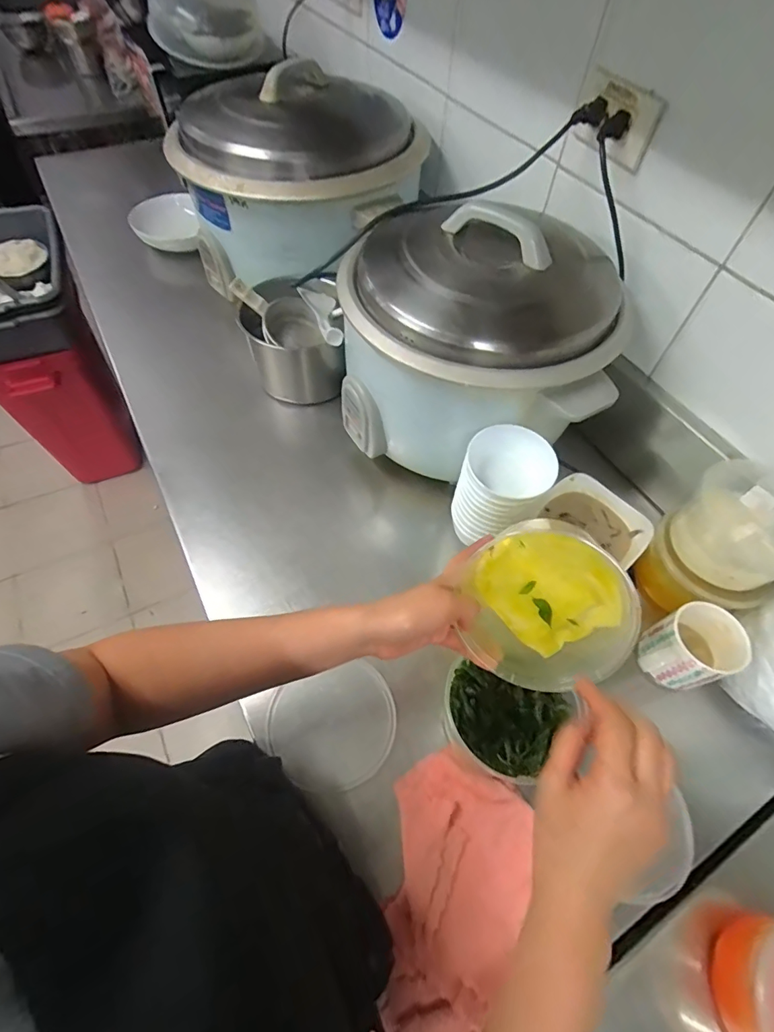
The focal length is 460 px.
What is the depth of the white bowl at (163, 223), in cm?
102.7
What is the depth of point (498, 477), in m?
0.53
